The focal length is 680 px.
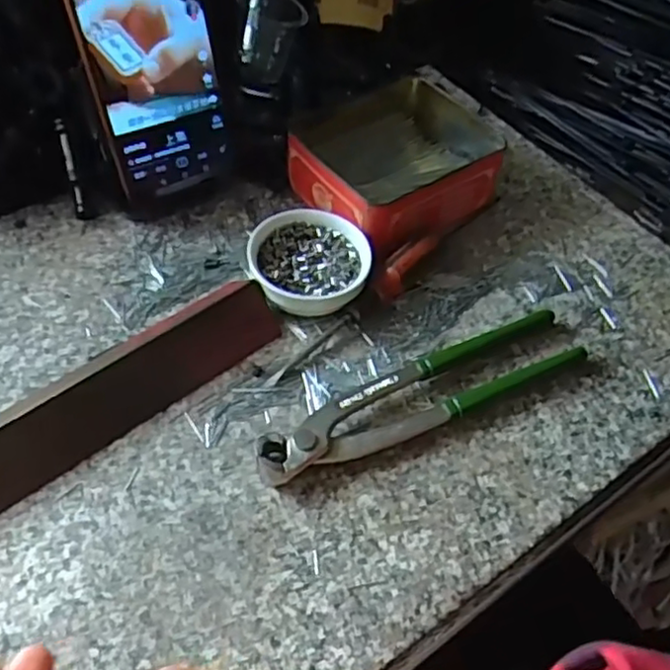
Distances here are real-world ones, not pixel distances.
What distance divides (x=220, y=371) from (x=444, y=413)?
0.408 feet

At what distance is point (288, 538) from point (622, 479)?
7.10 inches

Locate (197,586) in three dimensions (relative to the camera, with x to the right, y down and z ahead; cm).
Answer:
(-6.2, 11.4, 31.0)

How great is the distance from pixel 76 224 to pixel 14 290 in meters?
0.062

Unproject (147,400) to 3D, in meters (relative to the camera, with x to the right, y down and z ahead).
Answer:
(-0.099, 0.035, 0.360)

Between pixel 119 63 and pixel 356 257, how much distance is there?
17.6 centimetres

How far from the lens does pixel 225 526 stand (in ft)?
1.076

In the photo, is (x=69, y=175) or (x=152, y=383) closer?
(x=152, y=383)

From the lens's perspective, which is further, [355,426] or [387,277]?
[387,277]

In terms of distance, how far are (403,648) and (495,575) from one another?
57mm

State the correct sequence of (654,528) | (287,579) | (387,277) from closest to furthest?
1. (287,579)
2. (387,277)
3. (654,528)

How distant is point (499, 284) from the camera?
44.2 cm

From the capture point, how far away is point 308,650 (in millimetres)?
297

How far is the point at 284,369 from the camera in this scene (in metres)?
0.385

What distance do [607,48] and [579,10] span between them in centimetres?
5.5

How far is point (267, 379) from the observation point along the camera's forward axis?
38.0cm

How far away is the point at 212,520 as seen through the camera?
32.9 centimetres

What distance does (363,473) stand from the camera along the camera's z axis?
351 mm

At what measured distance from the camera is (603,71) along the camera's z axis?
0.576m

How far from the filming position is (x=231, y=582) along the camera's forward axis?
1.024 ft

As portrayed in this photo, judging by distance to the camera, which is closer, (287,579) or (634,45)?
(287,579)

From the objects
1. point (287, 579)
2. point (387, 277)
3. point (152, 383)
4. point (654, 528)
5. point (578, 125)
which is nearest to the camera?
point (287, 579)

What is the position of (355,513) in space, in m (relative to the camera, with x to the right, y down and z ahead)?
(0.010, 0.088, 0.338)
